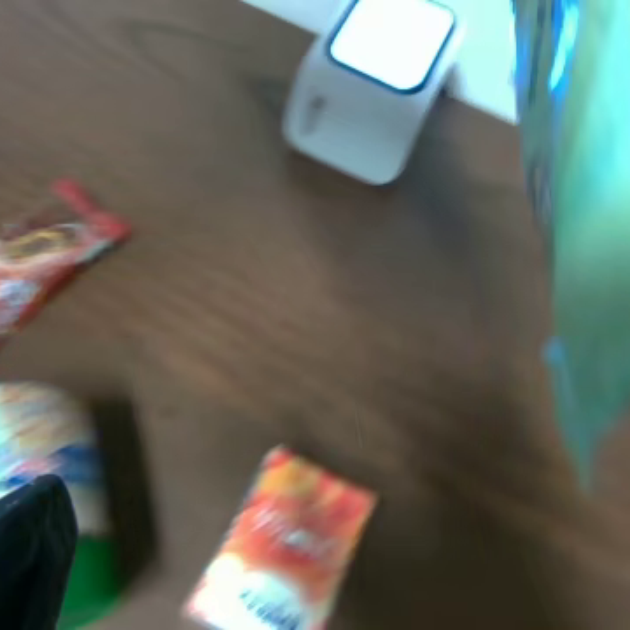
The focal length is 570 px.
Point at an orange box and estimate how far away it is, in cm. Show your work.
Location: (268, 588)
Edges: (230, 529), (338, 584)
Apparent size = sqrt((338 - 230)^2 + (584 - 529)^2) = 121 px
Actual size ≈ 4.9 cm
Distance from the camera = focal length * actual size / apparent size = 570 * 4.9 / 121 = 23.1 cm
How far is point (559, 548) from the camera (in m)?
0.290
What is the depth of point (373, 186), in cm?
41.1
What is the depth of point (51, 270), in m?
0.293
